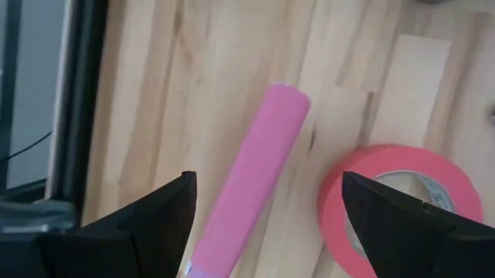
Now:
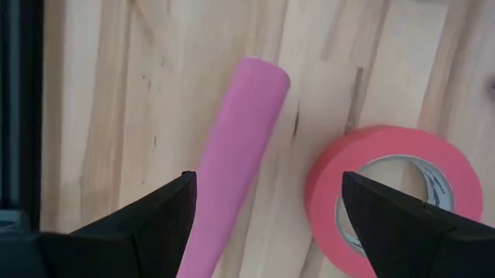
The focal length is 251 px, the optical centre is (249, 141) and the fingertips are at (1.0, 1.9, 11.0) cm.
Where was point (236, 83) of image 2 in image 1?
[266, 105]
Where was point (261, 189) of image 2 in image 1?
[278, 198]
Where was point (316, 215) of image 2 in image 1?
[327, 223]
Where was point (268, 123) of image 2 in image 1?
[291, 138]
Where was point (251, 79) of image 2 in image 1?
[279, 102]
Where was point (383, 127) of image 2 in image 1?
[391, 145]
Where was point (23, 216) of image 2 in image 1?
[72, 208]
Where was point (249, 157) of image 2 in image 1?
[273, 166]
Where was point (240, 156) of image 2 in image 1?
[265, 165]
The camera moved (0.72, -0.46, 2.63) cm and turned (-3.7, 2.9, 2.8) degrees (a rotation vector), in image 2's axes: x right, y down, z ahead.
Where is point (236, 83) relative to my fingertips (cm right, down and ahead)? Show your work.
In image 1: (266, 105)
Lens distortion: small
Corrected for the turn = (266, 105) rotated by (3.7, -2.9, -2.8) degrees = (251, 88)
Shift in x = 251 − 236 = 15 px
Pixels from centre = 251 − 249 = 2 px
Depth = (focal length × move right − pixels from centre × move ahead) ÷ shift = (251 × 0.72 − 2 × 2.63) ÷ 15 = (180.72 − 5.26) ÷ 15 = 175.46 ÷ 15 = 11.7 cm
Right of the camera = (x − centre x) × depth ÷ focal length = (236 − 249) × 11.7 ÷ 251 = -0.6 cm
Down from the camera = (y − centre y) × depth ÷ focal length = (83 − 141) × 11.7 ÷ 251 = -2.7 cm
Offset = (right, down, depth) − fingertips = (-0.6, -2.7, 11.7) − (1.0, 1.9, 11.0) = (-1.6, -4.6, 0.7) cm
If I closed now, would that point be between the fingertips? no
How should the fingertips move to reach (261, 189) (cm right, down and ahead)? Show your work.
In image 1: (278, 198)
Lens distortion: small
Corrected for the turn = (278, 198) rotated by (3.7, -2.9, -2.8) degrees = (267, 180)
Shift in y = 180 − 189 = -9 px, too small to triangulate
Depth ≈ 20.1 cm
Right of the camera = (x − centre x) × depth ÷ focal length = (261 − 249) × 20.1 ÷ 251 = 1.0 cm
Down from the camera = (y − centre y) × depth ÷ focal length = (189 − 141) × 20.1 ÷ 251 = 3.8 cm
Offset = (right, down, depth) − fingertips = (1.0, 3.8, 20.1) − (1.0, 1.9, 11.0) = (0.0, 1.9, 9.1) cm
If I closed now, would that point be between the fingertips? no
